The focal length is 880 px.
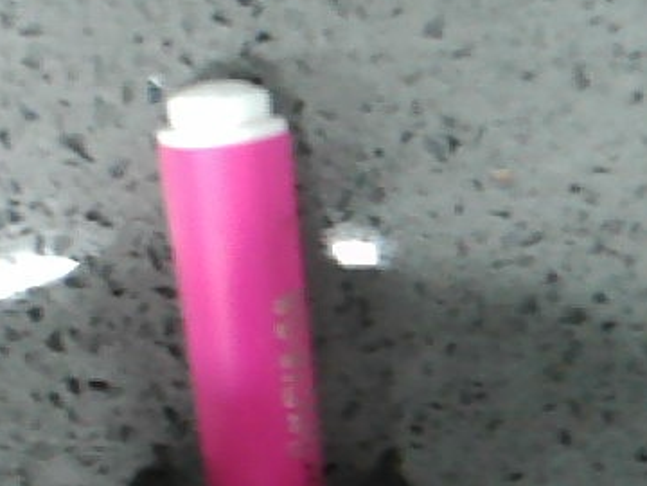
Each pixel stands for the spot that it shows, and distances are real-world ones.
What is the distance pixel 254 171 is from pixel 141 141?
0.063 feet

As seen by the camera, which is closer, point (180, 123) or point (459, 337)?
point (180, 123)

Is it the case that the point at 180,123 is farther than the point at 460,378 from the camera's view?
No

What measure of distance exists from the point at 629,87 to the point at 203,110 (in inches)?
2.18

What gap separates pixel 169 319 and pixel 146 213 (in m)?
0.015

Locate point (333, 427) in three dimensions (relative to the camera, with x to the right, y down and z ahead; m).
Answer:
(0.001, 0.026, 0.123)

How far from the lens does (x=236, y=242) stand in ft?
0.336

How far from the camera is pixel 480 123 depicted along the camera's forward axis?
0.116 m

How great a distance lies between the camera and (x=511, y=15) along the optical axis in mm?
114

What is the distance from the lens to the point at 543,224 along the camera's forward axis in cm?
12.0

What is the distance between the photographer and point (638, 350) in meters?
0.125

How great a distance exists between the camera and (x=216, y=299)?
10.4 centimetres

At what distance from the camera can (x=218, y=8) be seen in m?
0.110

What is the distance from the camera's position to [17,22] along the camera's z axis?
0.351 ft

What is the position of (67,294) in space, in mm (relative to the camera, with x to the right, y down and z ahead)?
(-34, 7, 115)

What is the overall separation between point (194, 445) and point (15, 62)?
0.183 ft

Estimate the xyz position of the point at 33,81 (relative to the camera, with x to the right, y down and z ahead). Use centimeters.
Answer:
(-3.6, -2.0, 10.9)

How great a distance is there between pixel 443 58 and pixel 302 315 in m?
0.037

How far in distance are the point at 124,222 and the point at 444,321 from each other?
4.5 centimetres

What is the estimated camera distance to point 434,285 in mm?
120
